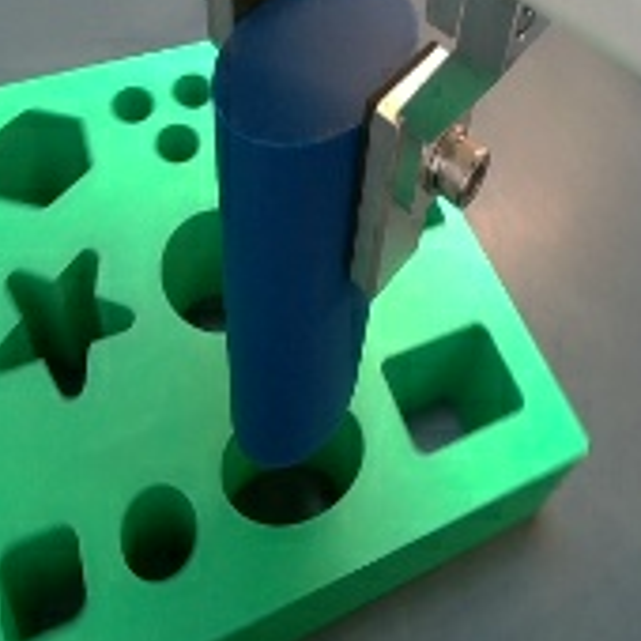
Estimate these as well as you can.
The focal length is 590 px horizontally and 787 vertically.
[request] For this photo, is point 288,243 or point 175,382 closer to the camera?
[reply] point 288,243
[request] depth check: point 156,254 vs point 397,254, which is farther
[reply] point 156,254
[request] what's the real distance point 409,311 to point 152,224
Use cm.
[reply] 11.9
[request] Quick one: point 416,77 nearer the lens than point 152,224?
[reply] yes
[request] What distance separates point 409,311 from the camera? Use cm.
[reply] 26.3
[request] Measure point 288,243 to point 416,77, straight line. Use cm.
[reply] 3.6
